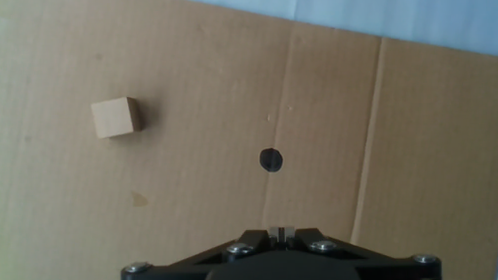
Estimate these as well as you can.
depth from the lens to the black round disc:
42.2 centimetres.
